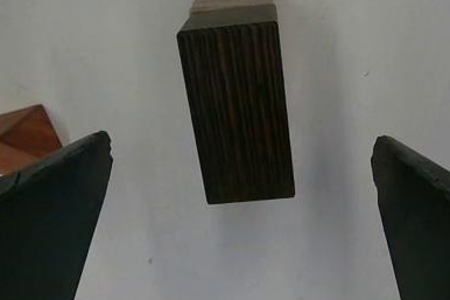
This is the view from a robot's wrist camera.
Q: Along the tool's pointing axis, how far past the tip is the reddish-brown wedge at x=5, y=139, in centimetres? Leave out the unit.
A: 3.1
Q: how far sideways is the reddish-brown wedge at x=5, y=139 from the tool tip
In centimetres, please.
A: 10.8 to the left
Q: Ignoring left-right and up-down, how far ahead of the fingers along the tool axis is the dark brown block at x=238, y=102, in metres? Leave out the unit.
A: 0.005
